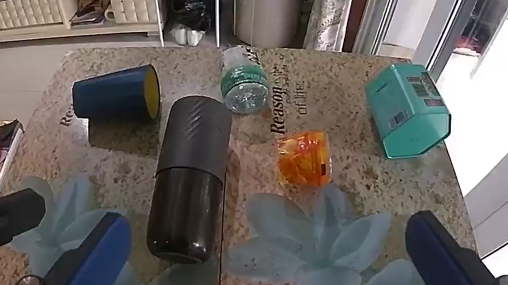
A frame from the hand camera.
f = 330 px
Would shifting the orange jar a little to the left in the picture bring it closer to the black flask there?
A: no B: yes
B
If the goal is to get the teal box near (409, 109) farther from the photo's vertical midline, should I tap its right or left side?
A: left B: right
A
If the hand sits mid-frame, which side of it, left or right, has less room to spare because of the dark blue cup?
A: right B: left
B
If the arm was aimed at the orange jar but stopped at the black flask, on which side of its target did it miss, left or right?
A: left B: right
A
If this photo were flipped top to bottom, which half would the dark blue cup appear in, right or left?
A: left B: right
A
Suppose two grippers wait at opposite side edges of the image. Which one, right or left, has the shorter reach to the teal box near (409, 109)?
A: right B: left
A
